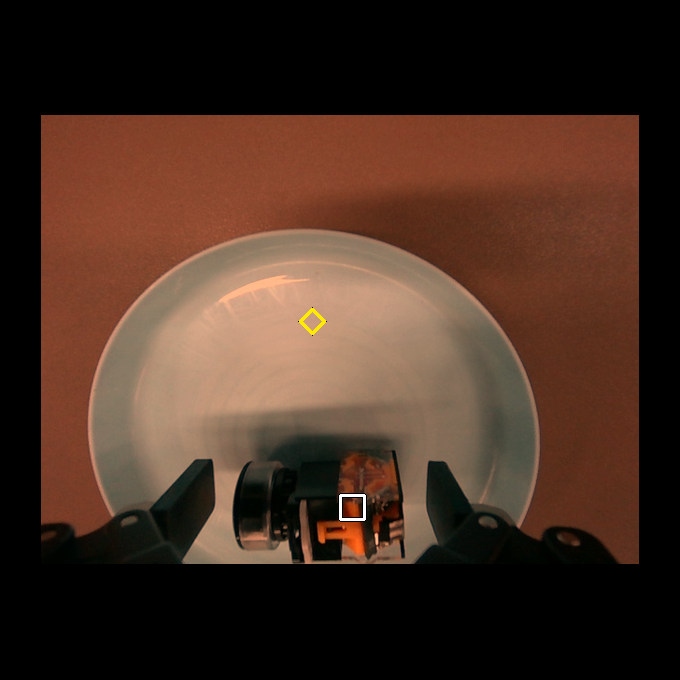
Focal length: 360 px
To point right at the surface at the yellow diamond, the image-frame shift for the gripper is up.
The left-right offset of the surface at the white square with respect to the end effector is 14 millimetres to the right.
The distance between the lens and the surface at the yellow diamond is 149 millimetres.
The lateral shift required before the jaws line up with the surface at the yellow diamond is 2 millimetres to the left.
